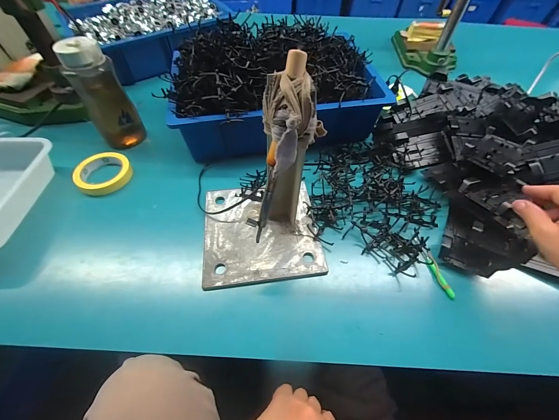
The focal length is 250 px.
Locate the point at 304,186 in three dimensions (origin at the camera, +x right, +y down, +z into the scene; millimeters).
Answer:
(49, -45, 502)

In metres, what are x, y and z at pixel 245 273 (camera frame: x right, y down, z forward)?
(-0.052, 0.098, 0.391)

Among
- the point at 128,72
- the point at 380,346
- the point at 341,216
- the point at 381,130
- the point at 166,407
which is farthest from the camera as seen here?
the point at 128,72

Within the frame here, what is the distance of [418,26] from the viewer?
77.5cm

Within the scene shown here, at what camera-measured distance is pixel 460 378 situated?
0.742 m

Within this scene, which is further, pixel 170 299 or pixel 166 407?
pixel 170 299

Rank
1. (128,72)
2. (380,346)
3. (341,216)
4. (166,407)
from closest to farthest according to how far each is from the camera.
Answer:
(166,407) → (380,346) → (341,216) → (128,72)

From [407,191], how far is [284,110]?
342mm

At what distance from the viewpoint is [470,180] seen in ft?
1.435

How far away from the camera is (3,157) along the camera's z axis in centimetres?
55.4

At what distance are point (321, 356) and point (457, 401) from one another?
663 mm

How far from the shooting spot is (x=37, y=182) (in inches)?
17.90

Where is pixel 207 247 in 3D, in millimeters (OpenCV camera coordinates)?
(-119, 62, 417)

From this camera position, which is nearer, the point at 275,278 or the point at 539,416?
the point at 275,278

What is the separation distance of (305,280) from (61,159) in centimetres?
73.1

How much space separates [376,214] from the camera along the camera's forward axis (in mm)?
463

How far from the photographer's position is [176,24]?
71.7cm

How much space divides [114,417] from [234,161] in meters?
0.427

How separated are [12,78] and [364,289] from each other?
0.901 metres

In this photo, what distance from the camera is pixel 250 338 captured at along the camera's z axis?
372mm

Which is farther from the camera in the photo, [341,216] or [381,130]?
[381,130]

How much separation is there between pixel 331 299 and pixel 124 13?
38.30 inches

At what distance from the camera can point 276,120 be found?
0.263 meters
